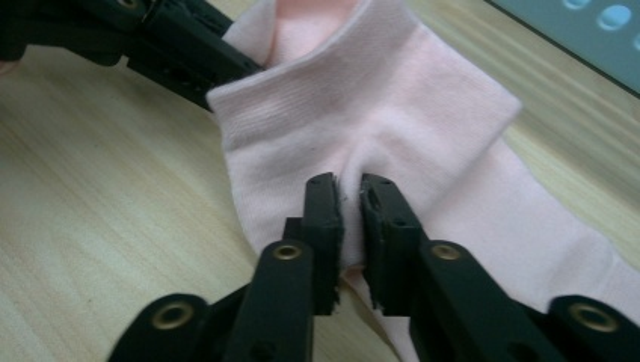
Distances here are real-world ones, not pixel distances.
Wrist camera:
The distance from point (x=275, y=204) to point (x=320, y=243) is 0.029 meters.
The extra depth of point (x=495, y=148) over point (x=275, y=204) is 0.030 meters.
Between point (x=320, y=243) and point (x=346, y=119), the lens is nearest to point (x=320, y=243).
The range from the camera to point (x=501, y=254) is 0.099 meters.
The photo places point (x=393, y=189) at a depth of 0.084 meters.
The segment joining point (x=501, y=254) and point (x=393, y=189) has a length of 0.045 meters.
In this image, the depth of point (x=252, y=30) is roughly 0.094 meters.
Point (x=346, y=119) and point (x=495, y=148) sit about 0.067 meters from each other.
